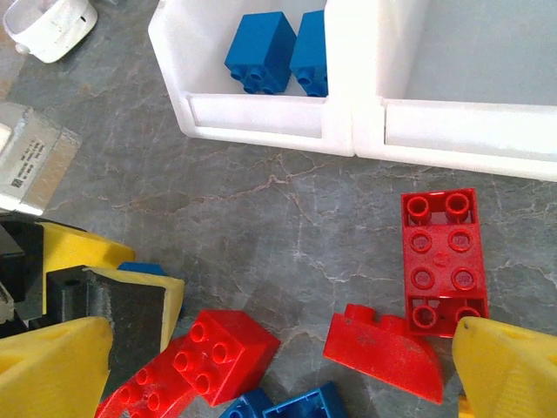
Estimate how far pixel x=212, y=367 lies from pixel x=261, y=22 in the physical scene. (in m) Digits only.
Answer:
0.203
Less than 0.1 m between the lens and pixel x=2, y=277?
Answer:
No.
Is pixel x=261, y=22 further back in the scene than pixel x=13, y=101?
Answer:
No.
